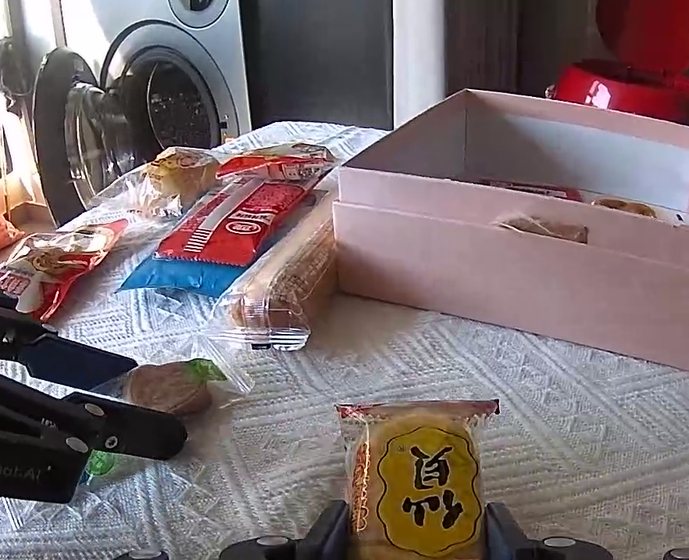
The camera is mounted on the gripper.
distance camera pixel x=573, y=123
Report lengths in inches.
15.1 inches

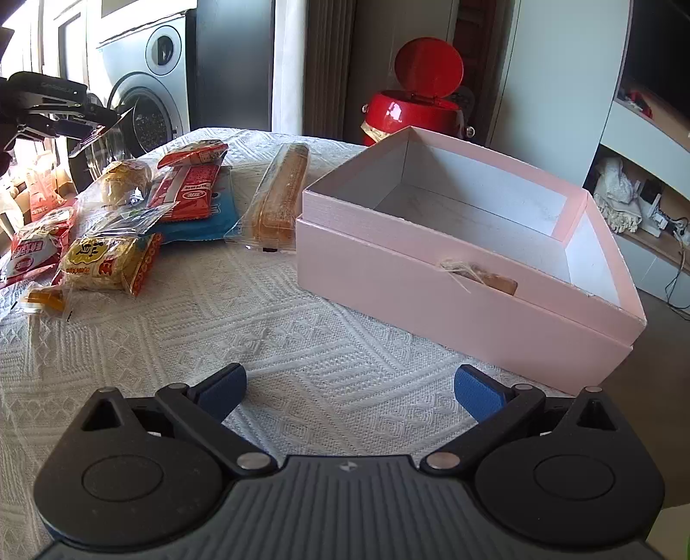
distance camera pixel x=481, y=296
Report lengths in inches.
5.7 inches

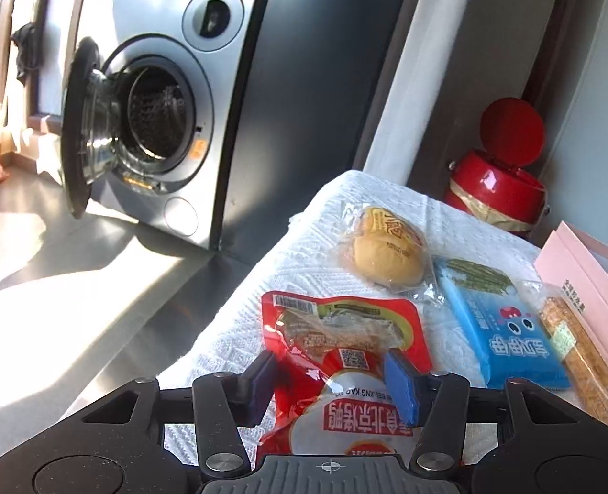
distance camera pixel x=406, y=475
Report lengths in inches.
2.1 inches

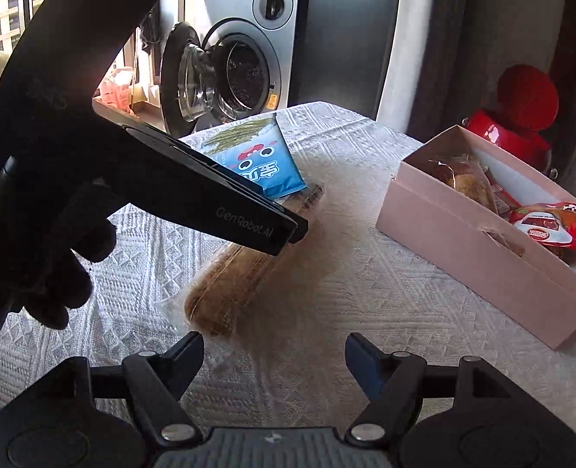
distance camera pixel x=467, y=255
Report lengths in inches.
8.6 inches

